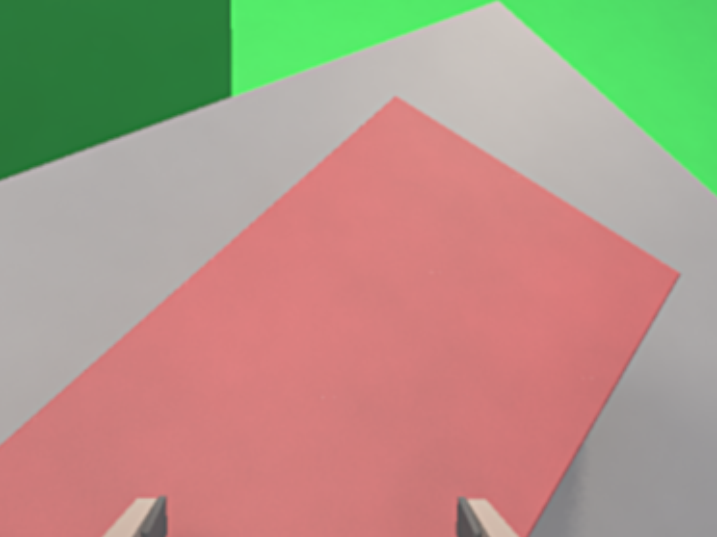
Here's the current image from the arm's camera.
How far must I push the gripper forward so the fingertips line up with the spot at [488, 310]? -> 0.052 metres.
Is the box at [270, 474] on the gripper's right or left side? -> Left.
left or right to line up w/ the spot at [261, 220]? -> Left.
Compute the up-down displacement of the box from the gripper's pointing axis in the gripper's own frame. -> 0.004 metres up.
